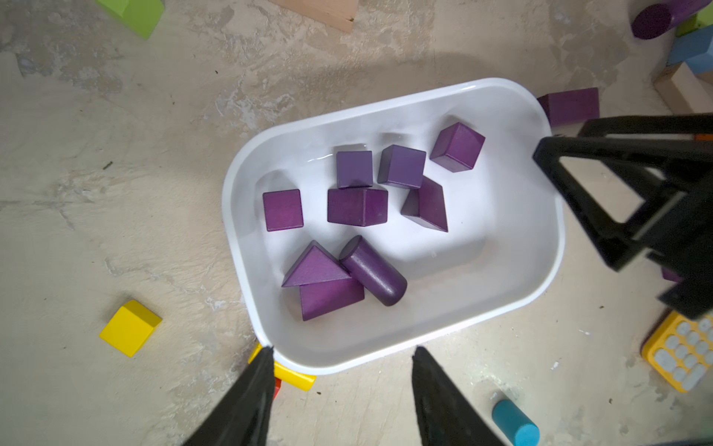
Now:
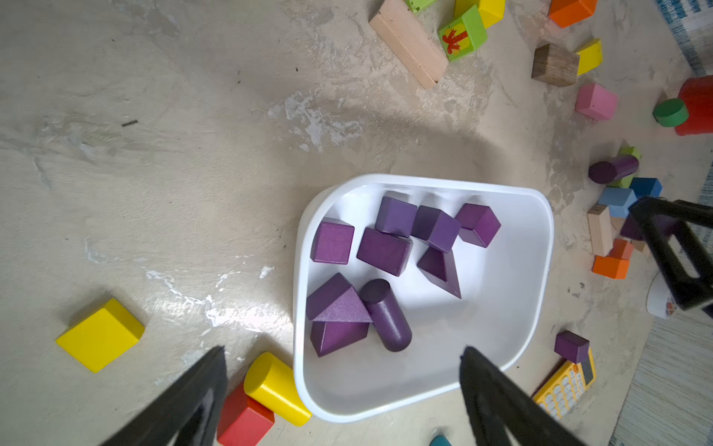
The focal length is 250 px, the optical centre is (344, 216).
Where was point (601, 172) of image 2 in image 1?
[648, 23]
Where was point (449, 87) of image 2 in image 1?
[378, 19]
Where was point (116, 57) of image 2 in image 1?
[86, 121]
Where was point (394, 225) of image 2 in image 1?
[350, 177]
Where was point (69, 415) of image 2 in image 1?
[131, 394]
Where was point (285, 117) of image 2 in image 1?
[219, 116]
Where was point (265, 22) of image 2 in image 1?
[179, 45]
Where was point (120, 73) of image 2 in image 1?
[92, 131]
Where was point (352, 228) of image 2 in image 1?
[297, 190]
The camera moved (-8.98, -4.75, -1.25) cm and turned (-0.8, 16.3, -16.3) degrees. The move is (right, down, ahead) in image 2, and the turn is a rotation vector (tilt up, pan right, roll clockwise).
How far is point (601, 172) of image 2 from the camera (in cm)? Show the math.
In image 1: (648, 23)
Lens distortion: small, but non-square pixels can throw off triangulation
Depth by eye ≈ 34.4 cm
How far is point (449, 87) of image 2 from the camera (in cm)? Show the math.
In image 1: (378, 19)
Lens distortion: small, but non-square pixels can throw off triangulation
Depth by eye ≈ 24.3 cm
